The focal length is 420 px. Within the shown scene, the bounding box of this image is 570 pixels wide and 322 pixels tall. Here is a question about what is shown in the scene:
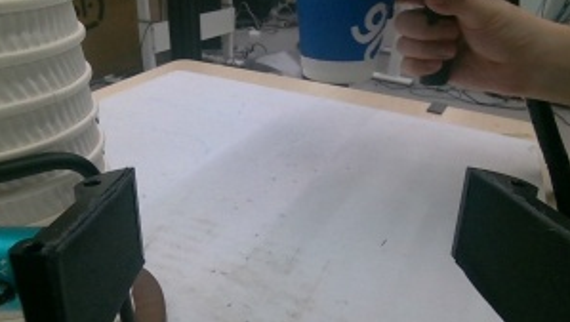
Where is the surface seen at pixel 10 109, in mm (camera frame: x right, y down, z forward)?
(-85, -16, 123)

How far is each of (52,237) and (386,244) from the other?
269mm

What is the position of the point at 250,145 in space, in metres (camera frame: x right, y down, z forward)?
(-0.037, -0.016, 0.436)

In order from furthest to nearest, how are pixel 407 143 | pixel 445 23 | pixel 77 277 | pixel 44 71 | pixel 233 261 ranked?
1. pixel 407 143
2. pixel 445 23
3. pixel 233 261
4. pixel 44 71
5. pixel 77 277

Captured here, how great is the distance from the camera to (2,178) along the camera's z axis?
12.4cm

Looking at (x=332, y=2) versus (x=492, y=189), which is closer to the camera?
(x=492, y=189)

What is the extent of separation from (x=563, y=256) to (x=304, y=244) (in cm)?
23.2

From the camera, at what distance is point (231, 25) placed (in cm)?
282.3

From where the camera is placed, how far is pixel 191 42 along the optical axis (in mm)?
1402

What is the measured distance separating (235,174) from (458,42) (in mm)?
218

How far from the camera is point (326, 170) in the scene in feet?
1.31

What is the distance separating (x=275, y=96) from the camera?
57.7 centimetres

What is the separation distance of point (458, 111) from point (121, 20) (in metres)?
2.48

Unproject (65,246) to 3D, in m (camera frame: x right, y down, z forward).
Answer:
(-0.034, 0.013, 0.062)

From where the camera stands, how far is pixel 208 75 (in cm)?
64.6

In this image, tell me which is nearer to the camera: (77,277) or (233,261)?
(77,277)

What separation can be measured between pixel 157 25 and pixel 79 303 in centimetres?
233.2

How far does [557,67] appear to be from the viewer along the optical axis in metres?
0.34

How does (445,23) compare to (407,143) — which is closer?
(445,23)

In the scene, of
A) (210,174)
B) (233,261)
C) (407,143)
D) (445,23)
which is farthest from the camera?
(407,143)

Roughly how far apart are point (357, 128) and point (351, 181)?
0.13 m

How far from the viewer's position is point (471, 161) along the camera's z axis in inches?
17.04

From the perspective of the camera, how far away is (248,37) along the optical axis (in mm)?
3546
